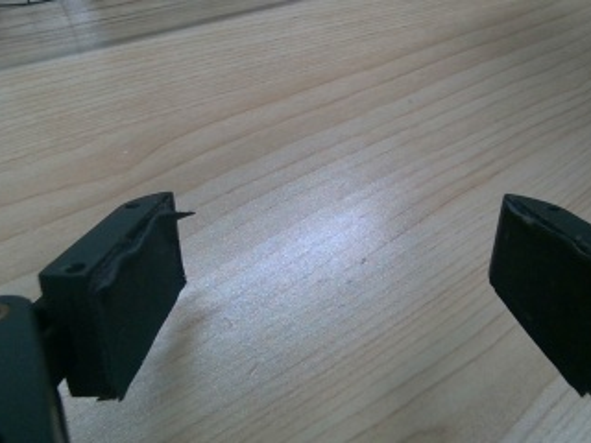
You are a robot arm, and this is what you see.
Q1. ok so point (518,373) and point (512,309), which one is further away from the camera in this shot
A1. Point (518,373)

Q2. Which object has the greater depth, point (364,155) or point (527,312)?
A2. Point (364,155)

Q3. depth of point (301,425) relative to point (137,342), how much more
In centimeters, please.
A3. 3.1 centimetres

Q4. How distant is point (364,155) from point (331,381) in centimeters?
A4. 8.8 centimetres

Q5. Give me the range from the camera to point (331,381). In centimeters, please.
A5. 11.9 centimetres

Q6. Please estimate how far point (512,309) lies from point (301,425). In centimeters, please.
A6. 6.5 centimetres

